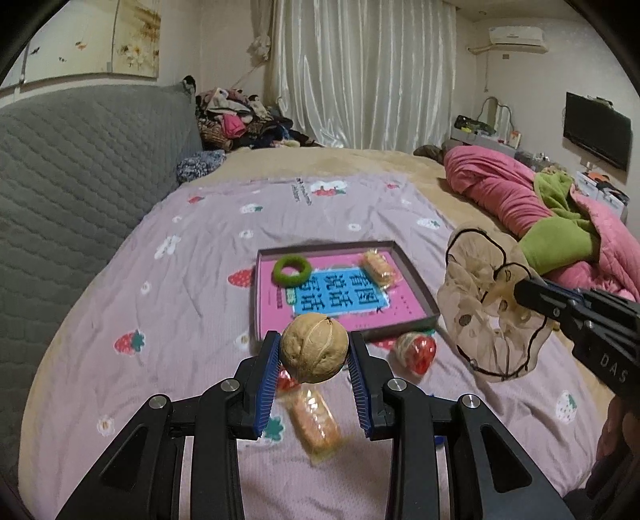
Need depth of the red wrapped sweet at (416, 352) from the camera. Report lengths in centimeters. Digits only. 30
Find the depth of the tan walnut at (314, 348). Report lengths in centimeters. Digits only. 10
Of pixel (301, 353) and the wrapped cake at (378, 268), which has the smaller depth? pixel (301, 353)
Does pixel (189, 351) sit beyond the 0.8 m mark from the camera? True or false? false
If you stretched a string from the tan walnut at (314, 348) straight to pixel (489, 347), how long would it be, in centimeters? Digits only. 11
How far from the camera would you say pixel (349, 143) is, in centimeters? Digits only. 237
